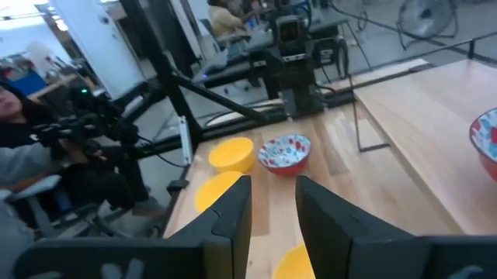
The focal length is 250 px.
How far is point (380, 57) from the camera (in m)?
3.117
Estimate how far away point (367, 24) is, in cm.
396.6
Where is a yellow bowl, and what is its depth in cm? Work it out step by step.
Pixel: (218, 184)
Edges: (195, 206), (231, 171)
Span in the image = √((231 - 195)² + (206 - 171)²) = 50 px
Physical span ≈ 10.8 cm
Depth = focal length × physical span / span in the image = 250 × 10.8 / 50 = 54.0 cm
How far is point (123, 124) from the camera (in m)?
0.819
